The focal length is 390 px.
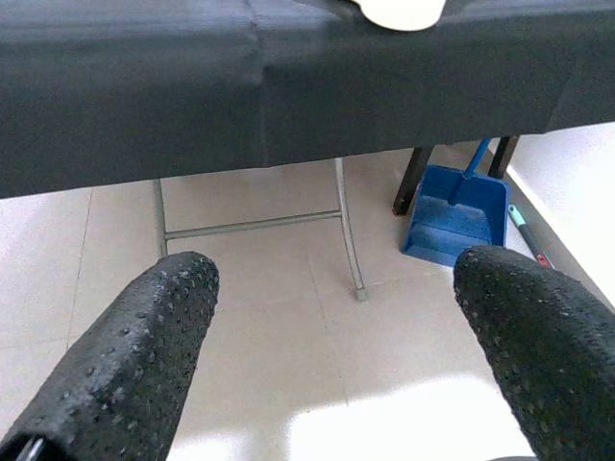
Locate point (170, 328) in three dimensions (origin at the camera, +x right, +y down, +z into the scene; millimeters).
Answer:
(-26, 18, 72)

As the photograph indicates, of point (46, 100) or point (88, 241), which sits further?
point (88, 241)

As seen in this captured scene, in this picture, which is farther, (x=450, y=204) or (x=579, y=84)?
(x=450, y=204)

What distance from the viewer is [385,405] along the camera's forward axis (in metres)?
0.802

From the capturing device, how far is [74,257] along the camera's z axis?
975 mm

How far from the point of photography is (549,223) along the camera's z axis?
94.0 centimetres

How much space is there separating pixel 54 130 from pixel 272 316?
26.78 inches

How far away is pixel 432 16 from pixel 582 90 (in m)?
0.172

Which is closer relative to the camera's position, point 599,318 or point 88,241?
point 599,318

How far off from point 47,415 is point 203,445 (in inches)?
31.72

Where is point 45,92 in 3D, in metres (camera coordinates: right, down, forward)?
(-0.176, -0.091, 0.261)

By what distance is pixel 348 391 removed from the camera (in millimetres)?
814

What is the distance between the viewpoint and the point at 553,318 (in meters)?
0.069

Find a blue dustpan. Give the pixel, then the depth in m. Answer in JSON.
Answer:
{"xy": [455, 216], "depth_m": 0.992}

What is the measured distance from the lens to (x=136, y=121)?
284 millimetres

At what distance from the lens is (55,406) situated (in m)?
0.055

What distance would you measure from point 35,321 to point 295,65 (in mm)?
902

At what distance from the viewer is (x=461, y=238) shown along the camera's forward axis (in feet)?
3.131
